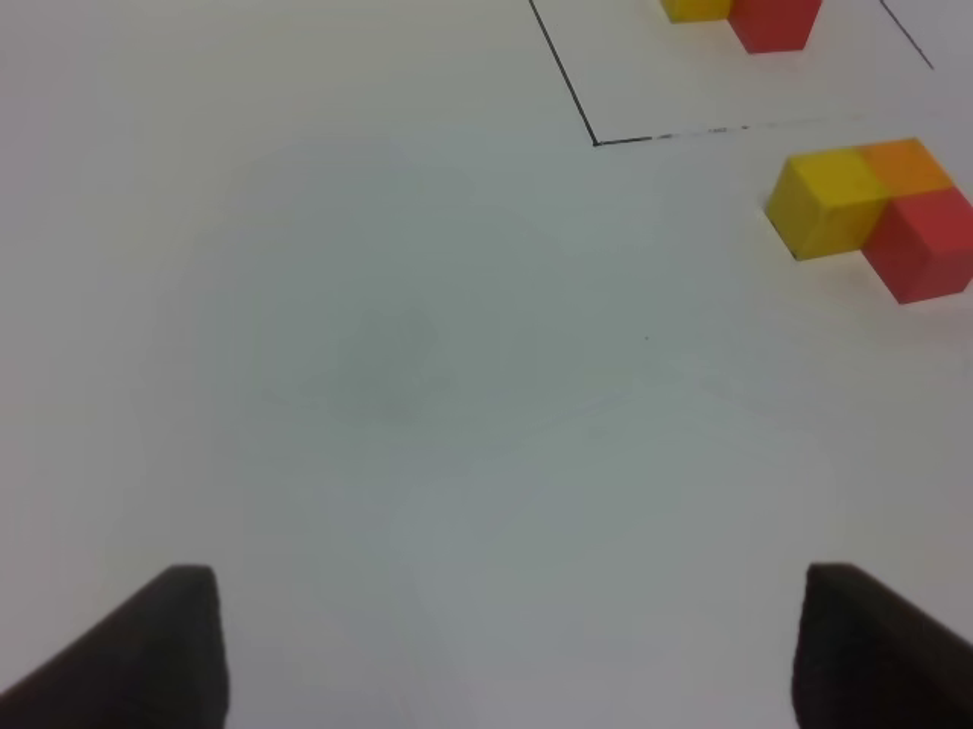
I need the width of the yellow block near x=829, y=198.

I'd put it at 62 millimetres.

